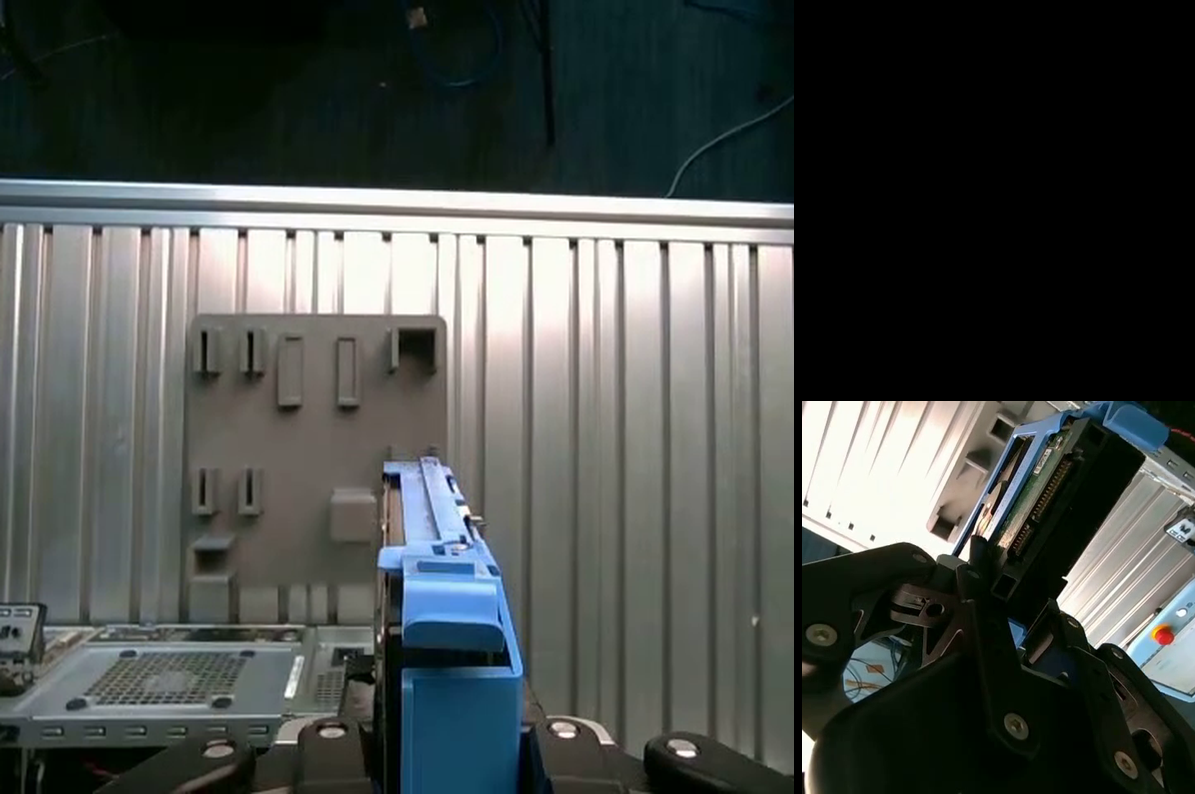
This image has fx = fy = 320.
Of the point at <1147, 650> and the disk at <1047, 490>, the one with the larger depth is the point at <1147, 650>.
The camera is separated from the point at <972, 422> by 45.9 centimeters.
The distance from the camera to the point at <1013, 663> is 8.5 centimeters.
The point at <1160, 546> sits 55.6 centimeters from the camera.
Seen from the camera, the point at <865, 422> lies at a depth of 45.5 centimeters.
The depth of the point at <969, 435> is 46.2 centimeters.
